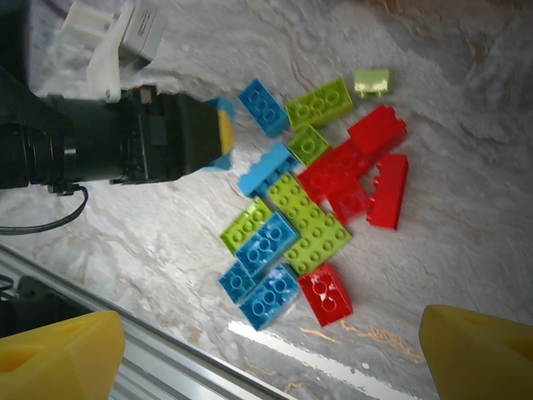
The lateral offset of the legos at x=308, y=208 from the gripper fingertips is 40 mm to the right.
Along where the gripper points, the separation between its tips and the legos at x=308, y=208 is 219 mm.
